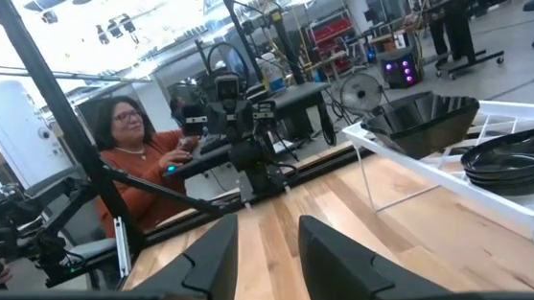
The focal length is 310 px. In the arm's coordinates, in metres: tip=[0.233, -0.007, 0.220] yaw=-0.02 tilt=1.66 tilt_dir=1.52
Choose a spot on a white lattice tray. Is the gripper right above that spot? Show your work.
White lattice tray: pixel (503, 118)
Going straight down, the gripper lands: below the image
Error right in the image ≈ 0.245 m
Error up in the image ≈ 0.215 m
Image right, in the arm's axes = (cos(yaw), sin(yaw)) = (cos(-0.02), sin(-0.02)) = (1.000, -0.020)
Image up, in the arm's axes = (-sin(yaw), cos(yaw)) = (0.020, 1.000)
Move = error right × image right + error up × image up = 0.245 × (1.000, -0.020) + 0.215 × (0.020, 1.000) = (0.249, 0.210) m
Goal = tip + move = (0.233, -0.007) + (0.249, 0.210) = (0.482, 0.203) m
Distance to move = √(0.249² + 0.210²) = 0.326 m
Lined up (within 0.02 m)? 0.326 ≥ 0.02, so no
